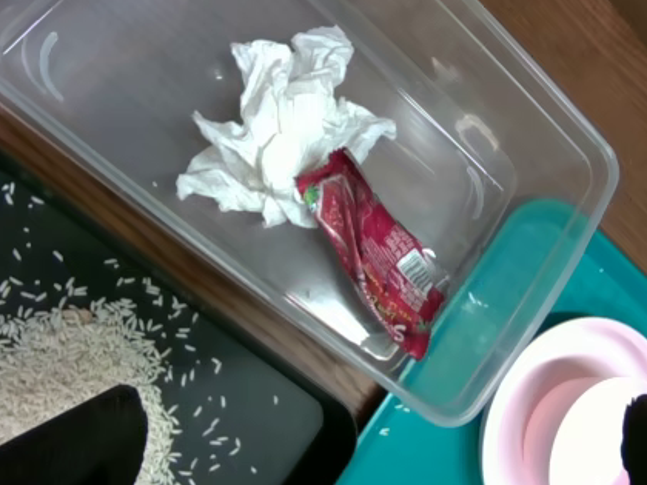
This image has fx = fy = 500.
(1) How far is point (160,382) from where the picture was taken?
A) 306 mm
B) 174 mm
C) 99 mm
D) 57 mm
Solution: A)
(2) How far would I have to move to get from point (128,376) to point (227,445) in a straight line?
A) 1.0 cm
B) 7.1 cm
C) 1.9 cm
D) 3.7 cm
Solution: B)
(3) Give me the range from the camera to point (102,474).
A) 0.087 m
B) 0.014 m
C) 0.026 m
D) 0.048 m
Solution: A)
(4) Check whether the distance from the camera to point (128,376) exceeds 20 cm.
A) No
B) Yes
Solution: B)
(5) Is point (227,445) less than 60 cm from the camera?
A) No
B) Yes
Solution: B)
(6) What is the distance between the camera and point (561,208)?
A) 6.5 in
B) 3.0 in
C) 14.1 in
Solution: C)
